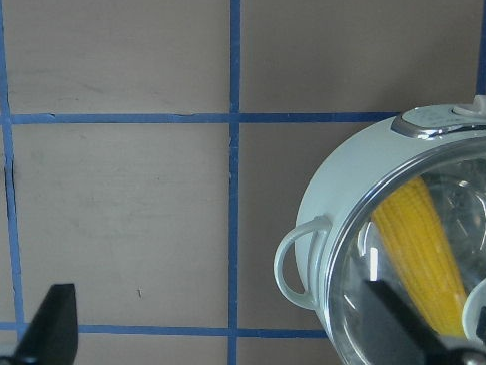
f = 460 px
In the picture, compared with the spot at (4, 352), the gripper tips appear higher.
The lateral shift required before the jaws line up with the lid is 18.5 centimeters right.
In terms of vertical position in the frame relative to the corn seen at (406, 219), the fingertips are further down.
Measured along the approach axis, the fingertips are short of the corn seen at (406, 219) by 21.4 centimeters.
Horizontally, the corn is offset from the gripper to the right.
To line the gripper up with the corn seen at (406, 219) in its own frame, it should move 17.4 centimeters right and 4.1 centimeters down.
